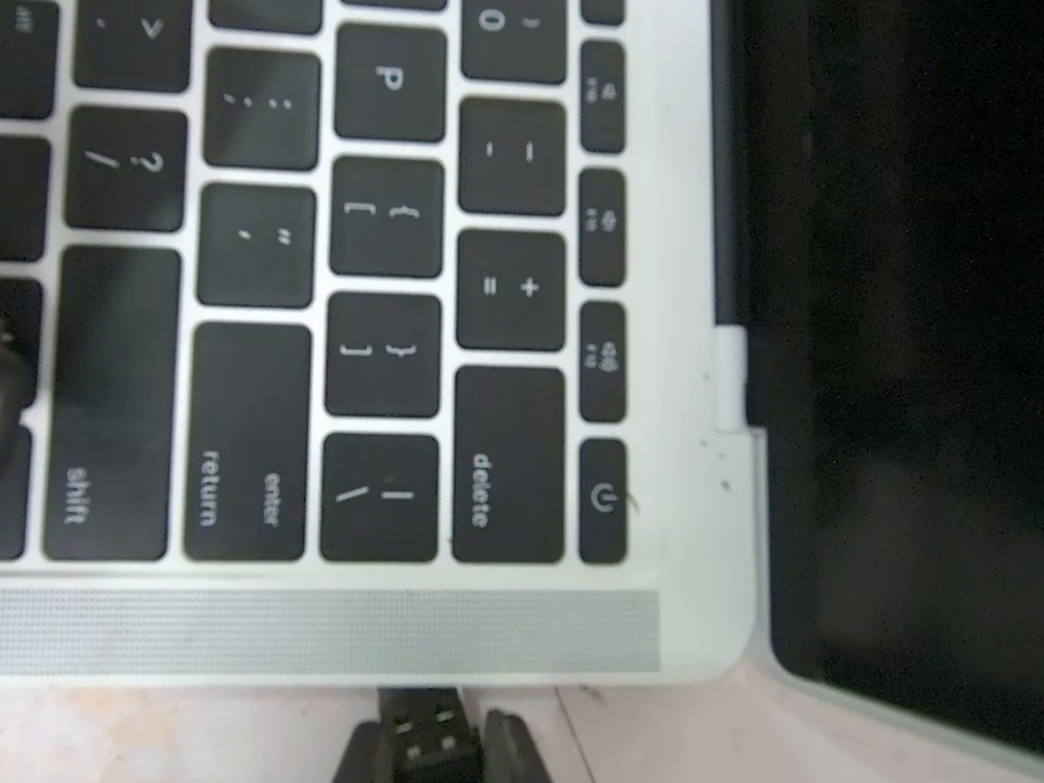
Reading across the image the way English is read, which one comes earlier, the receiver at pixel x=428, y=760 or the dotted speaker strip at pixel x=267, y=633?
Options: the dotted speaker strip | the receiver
the dotted speaker strip
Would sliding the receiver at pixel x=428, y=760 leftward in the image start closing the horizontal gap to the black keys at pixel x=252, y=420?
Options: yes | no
yes
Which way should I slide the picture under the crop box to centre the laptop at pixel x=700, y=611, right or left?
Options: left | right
left
